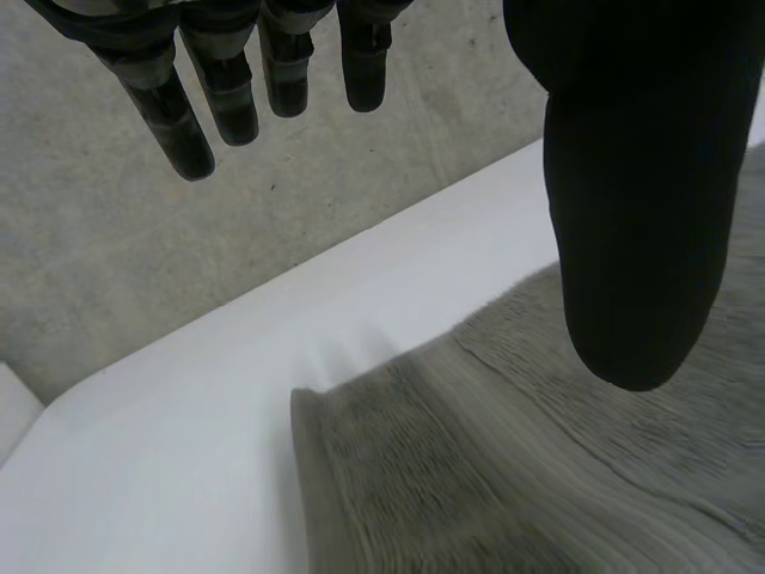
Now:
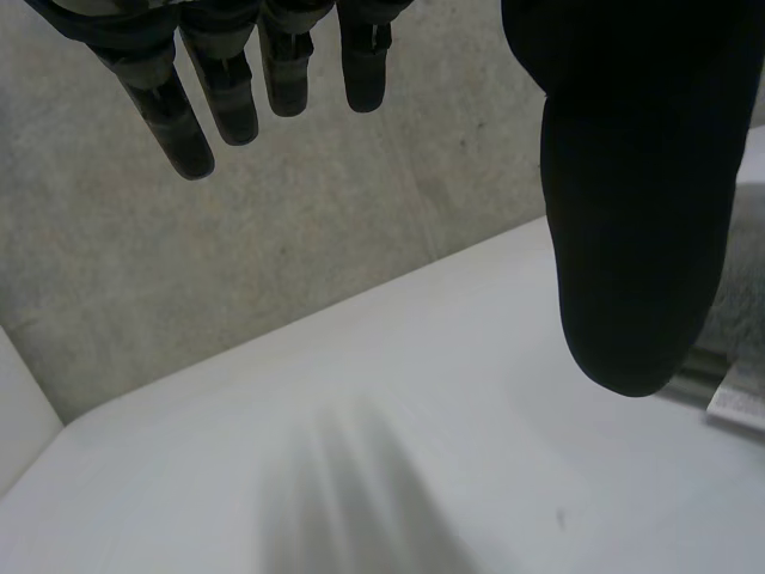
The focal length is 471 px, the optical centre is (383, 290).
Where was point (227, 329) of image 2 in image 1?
[218, 282]
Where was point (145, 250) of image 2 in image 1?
[109, 197]
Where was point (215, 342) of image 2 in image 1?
[206, 298]
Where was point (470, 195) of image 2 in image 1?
[483, 106]
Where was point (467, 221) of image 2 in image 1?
[482, 138]
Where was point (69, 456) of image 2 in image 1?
[52, 443]
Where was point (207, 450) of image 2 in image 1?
[212, 430]
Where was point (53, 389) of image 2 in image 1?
[25, 367]
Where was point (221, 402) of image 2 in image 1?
[222, 368]
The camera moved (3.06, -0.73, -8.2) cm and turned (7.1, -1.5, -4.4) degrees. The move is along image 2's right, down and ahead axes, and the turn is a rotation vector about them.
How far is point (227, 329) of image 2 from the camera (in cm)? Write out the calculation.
Match in image 1: (218, 282)
Lens distortion: small
With the camera's turn undone = (218, 282) rotated by (-7.1, 1.5, 4.4) degrees = (230, 328)
Parallax in x = 230 − 227 = 3 px, too small to triangulate
Depth by eye ≈ 66.0 cm
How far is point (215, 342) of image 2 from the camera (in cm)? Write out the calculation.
Match in image 1: (206, 298)
Lens distortion: small
With the camera's turn undone = (206, 298) rotated by (-7.1, 1.5, 4.4) degrees = (216, 343)
Parallax in x = 216 − 215 = 1 px, too small to triangulate
Depth by eye ≈ 65.9 cm
